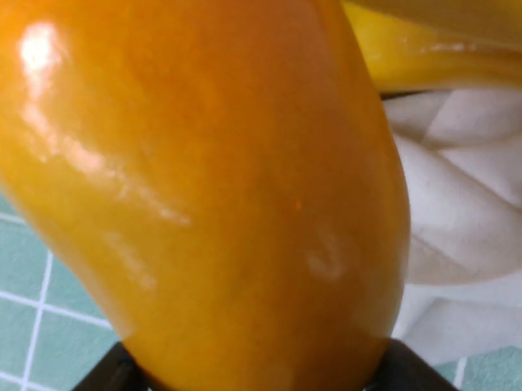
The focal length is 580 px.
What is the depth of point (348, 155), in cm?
7.9
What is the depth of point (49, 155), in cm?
7.3
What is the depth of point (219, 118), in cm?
7.2
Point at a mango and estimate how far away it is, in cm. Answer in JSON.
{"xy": [185, 201], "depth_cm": 7.4}
